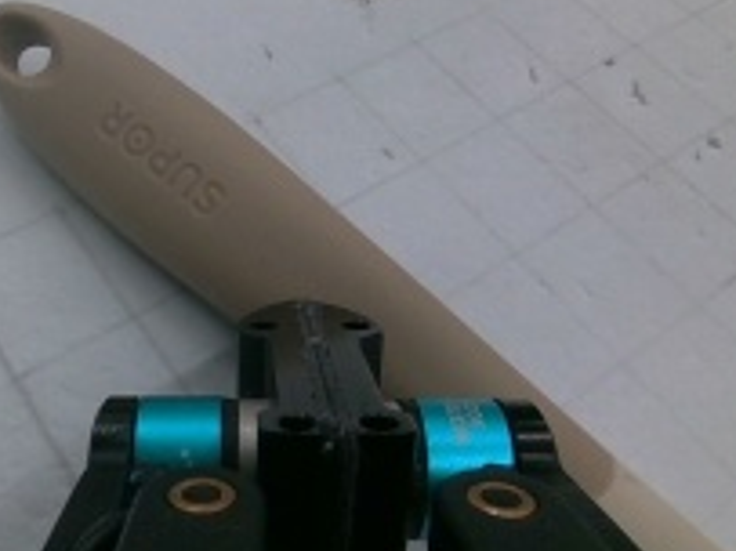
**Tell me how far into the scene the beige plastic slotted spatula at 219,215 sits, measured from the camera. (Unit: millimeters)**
approximately 105 millimeters

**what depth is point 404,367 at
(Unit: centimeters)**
approximately 10.3 centimeters

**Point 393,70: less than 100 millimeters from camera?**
no

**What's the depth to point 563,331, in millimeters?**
approximately 130 millimeters

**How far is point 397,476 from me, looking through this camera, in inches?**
approximately 2.9 inches

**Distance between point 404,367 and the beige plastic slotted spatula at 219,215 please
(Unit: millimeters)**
approximately 32 millimeters

